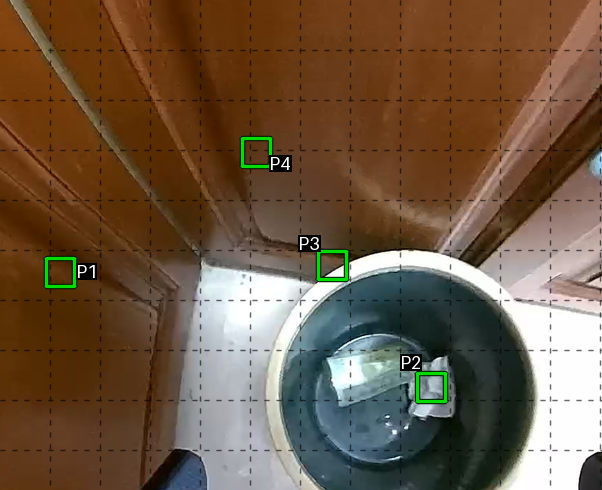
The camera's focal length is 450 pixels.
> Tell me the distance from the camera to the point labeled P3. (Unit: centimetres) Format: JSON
{"value_cm": 52}
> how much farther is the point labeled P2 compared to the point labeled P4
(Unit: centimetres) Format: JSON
{"value_cm": 19}
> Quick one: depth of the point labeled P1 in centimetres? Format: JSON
{"value_cm": 28}
